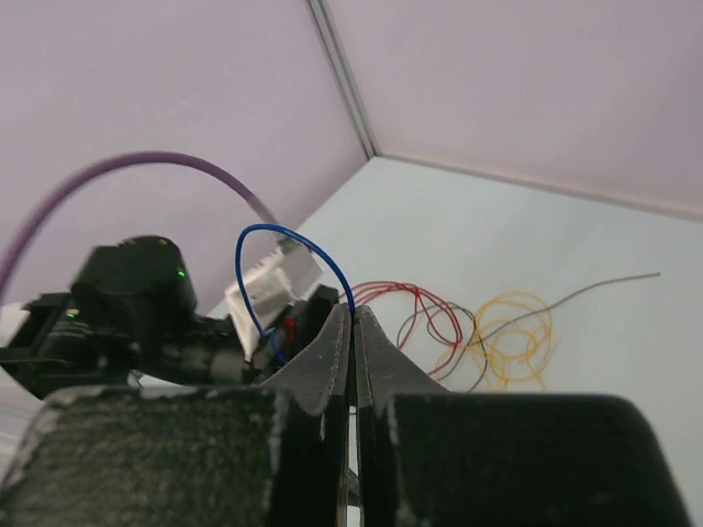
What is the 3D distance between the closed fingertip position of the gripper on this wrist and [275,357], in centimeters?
14.3

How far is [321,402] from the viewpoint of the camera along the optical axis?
0.070 meters

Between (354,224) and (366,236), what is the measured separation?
52 mm

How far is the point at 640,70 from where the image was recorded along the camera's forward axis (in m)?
0.553

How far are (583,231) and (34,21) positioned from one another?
33.09 inches

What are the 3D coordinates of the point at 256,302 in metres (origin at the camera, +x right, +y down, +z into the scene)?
(-0.063, 0.023, 0.272)

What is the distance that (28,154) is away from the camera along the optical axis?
612mm

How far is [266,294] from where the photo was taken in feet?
0.891

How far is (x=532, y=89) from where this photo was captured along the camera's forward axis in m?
0.670

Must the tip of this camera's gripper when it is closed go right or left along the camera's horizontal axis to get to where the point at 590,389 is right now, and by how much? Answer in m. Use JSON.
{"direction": "right", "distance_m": 0.280}

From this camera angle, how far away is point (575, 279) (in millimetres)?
616

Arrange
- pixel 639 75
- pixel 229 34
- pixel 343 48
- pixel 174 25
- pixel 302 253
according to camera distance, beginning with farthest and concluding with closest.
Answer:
pixel 343 48 → pixel 229 34 → pixel 174 25 → pixel 639 75 → pixel 302 253

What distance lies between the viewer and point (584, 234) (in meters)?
0.665

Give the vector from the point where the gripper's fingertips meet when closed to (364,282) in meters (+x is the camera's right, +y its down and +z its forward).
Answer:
(0.015, 0.012, 0.610)

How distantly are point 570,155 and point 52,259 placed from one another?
2.810 ft

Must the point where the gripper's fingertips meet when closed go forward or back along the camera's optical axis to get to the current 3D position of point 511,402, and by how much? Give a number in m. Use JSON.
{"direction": "back", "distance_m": 0.116}

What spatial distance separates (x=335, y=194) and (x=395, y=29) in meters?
0.360

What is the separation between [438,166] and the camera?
918 millimetres

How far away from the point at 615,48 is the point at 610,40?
0.014 meters

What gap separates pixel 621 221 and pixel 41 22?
2.885 ft

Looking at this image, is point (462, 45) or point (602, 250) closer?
point (602, 250)

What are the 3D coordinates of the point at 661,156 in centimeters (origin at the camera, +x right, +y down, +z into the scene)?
(43.7, -15.7, 60.8)

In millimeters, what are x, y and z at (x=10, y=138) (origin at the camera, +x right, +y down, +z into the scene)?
(-483, -178, 593)

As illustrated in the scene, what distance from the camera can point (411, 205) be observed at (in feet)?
2.816

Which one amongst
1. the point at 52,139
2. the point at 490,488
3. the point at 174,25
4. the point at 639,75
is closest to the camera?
the point at 490,488

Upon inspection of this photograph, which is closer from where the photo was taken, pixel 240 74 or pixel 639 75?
pixel 639 75

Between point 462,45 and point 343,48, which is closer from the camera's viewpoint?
point 462,45
